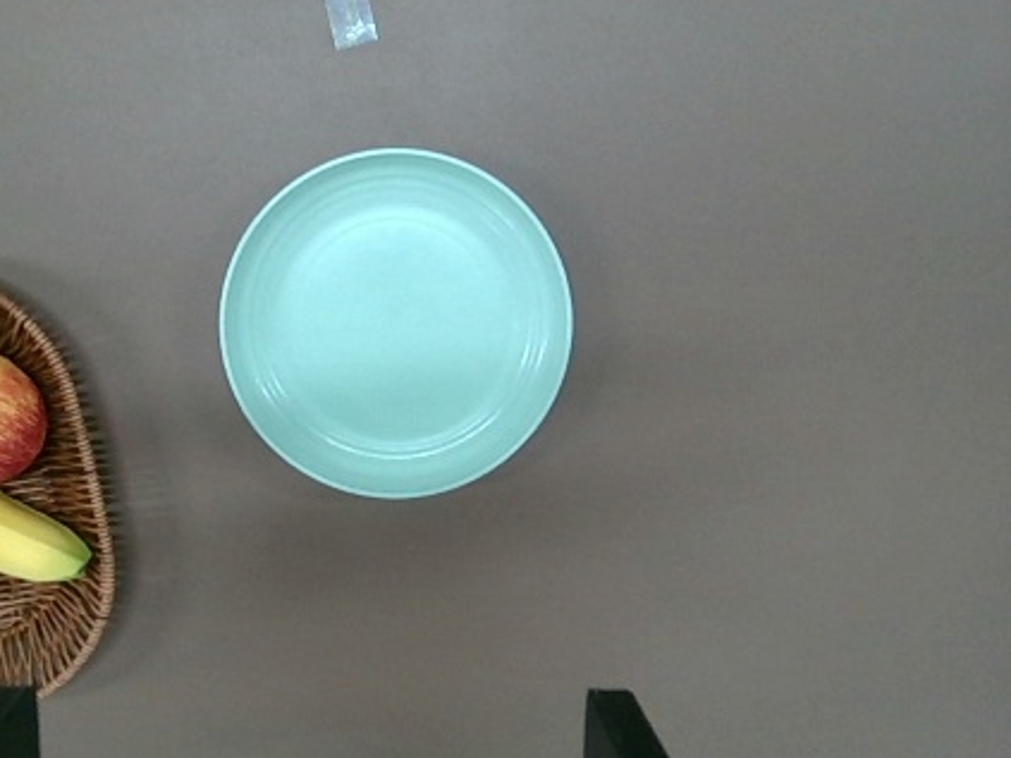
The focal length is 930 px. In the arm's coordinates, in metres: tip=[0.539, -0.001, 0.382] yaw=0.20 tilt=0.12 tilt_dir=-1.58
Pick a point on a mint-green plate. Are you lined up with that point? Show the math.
Mint-green plate: pixel (395, 324)
Going straight down, the gripper lands at: (371, 331)
Error right in the picture ≈ 0.014 m
Error up in the picture ≈ 0.004 m
Picture right, in the arm's axes = (cos(yaw), sin(yaw)) = (cos(0.20), sin(0.20)) = (0.980, 0.199)
Picture up, in the arm's axes = (-sin(yaw), cos(yaw)) = (-0.199, 0.980)
Move = error right · picture right + error up · picture up = 0.014 · (0.980, 0.199) + 0.004 · (-0.199, 0.980) = (0.013, 0.007) m
Goal = tip + move = (0.539, -0.001) + (0.013, 0.007) = (0.552, 0.006) m
Distance to move = √(0.013² + 0.007²) = 0.015 m
Lined up (within 0.02 m)? 0.015 < 0.02, so yes
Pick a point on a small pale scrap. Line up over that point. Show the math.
Small pale scrap: pixel (352, 20)
Going straight down, the gripper lands at: (371, 331)
Error right in the picture ≈ -0.007 m
Error up in the picture ≈ 0.173 m
Picture right, in the arm's axes = (cos(yaw), sin(yaw)) = (cos(0.20), sin(0.20)) = (0.980, 0.199)
Picture up, in the arm's axes = (-sin(yaw), cos(yaw)) = (-0.199, 0.980)
Move = error right · picture right + error up · picture up = -0.007 · (0.980, 0.199) + 0.173 · (-0.199, 0.980) = (-0.041, 0.168) m
Goal = tip + move = (0.539, -0.001) + (-0.041, 0.168) = (0.498, 0.167) m
Distance to move = √((-0.041)² + 0.168²) = 0.173 m
Lined up already (within 0.02 m)? 0.173 ≥ 0.02, so no
